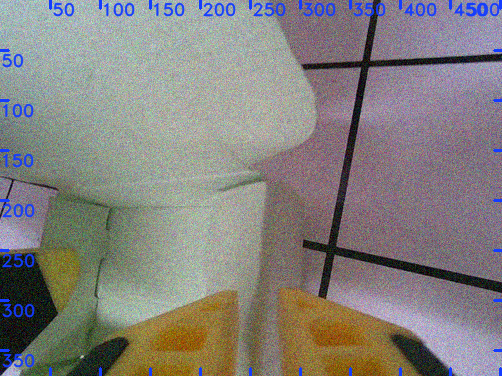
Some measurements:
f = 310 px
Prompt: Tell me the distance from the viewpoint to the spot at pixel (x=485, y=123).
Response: 135 millimeters

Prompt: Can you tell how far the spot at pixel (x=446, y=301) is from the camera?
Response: 127 millimeters

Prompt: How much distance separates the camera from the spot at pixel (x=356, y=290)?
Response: 142 millimeters

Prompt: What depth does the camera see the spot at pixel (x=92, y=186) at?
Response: 167 millimeters

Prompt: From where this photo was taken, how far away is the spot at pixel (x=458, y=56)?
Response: 146 millimeters

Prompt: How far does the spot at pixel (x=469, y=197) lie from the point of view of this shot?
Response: 131 millimeters

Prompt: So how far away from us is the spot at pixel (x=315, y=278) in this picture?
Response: 151 millimeters

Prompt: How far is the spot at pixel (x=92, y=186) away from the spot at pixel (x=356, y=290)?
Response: 145 millimeters

